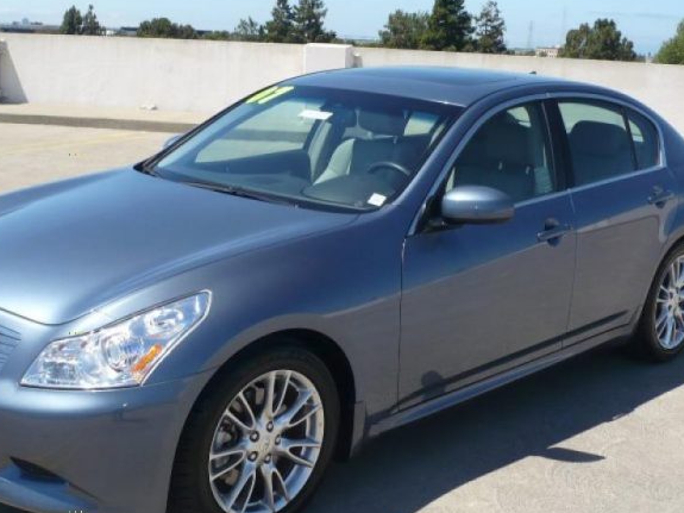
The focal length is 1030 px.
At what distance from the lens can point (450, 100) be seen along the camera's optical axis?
4676 millimetres

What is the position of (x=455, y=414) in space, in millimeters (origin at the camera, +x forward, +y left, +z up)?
(5010, -549, -770)

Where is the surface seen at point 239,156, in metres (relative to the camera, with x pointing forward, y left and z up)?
(4.82, 0.48, 0.47)

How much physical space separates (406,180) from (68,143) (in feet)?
34.5

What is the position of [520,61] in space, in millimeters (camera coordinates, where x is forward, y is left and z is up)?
(17337, -2978, 3258)

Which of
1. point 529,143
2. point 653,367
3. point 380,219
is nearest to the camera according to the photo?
point 380,219

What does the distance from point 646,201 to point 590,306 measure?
2.37ft

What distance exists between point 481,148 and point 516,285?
0.62 meters

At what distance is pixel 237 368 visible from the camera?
346cm

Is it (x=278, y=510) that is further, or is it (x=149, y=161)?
(x=149, y=161)

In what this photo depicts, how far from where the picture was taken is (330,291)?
3.76 meters

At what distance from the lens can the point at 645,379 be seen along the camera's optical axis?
224 inches

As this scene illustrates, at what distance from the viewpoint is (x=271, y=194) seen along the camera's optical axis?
4.37 meters

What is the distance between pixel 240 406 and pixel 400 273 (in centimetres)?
86

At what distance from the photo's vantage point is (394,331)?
3.99m

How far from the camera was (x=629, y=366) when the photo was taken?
19.3ft

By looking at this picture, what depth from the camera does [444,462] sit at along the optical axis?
14.7 ft

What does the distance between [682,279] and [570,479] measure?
76.8 inches

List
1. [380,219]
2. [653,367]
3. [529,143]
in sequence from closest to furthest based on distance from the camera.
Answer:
[380,219]
[529,143]
[653,367]

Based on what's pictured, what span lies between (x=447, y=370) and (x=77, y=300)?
1.65 m

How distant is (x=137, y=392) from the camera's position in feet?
10.6

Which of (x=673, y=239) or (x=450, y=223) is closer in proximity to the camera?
(x=450, y=223)

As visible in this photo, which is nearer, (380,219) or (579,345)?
(380,219)
